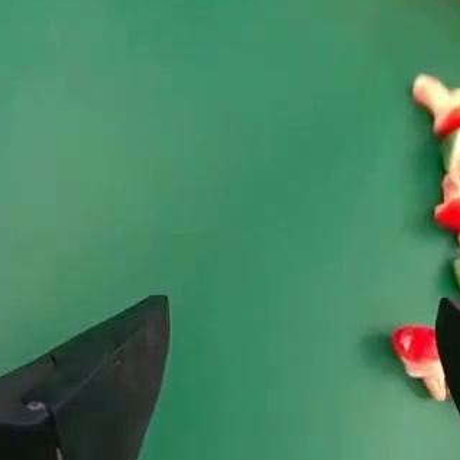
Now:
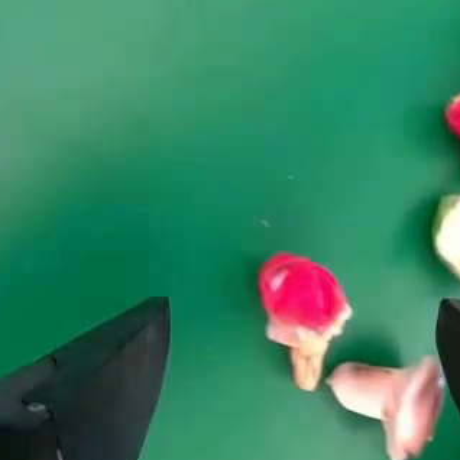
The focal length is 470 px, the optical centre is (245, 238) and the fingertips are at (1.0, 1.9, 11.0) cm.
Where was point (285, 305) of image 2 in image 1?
[422, 355]
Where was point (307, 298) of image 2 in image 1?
[429, 345]
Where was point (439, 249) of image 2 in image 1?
out of view
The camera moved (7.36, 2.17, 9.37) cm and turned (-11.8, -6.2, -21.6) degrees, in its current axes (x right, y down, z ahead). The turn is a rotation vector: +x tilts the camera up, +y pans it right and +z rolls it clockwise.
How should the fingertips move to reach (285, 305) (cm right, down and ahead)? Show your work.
In image 1: (422, 355)
Lens distortion: small
Corrected for the turn = (422, 355) rotated by (11.8, 6.2, 21.6) degrees = (434, 326)
Shift in x = 434 - 285 = 149 px
Pixels from centre = 434 - 245 = 189 px
Depth = (focal length × move right - pixels from centre × move ahead) / shift = (470 × 7.36 - 189 × 9.37) / 149 = (3459.2 - 1770.93) / 149 = 1688.27 / 149 = 11.3 cm
Right of the camera = (x - centre x) × depth / focal length = (285 - 245) × 11.3 / 470 = 1.0 cm
Down from the camera = (y - centre y) × depth / focal length = (305 - 238) × 11.3 / 470 = 1.6 cm
From the fingertips = (right, down, depth) - fingertips = (1.0, 1.6, 11.3) - (1.0, 1.9, 11.0) = (0.0, -0.3, 0.3) cm
Between the fingers? yes
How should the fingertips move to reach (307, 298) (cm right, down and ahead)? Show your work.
In image 1: (429, 345)
Lens distortion: small
Corrected for the turn = (429, 345) rotated by (11.8, 6.2, 21.6) degrees = (445, 320)
Shift in x = 445 - 307 = 138 px
Pixels from centre = 445 - 245 = 200 px
Depth = (focal length × move right - pixels from centre × move ahead) / shift = (470 × 7.36 - 200 × 9.37) / 138 = (3459.2 - 1874) / 138 = 1585.2 / 138 = 11.5 cm
Right of the camera = (x - centre x) × depth / focal length = (307 - 245) × 11.5 / 470 = 1.5 cm
Down from the camera = (y - centre y) × depth / focal length = (298 - 238) × 11.5 / 470 = 1.5 cm
From the fingertips = (right, down, depth) - fingertips = (1.5, 1.5, 11.5) - (1.0, 1.9, 11.0) = (0.5, -0.4, 0.5) cm
Between the fingers? maybe
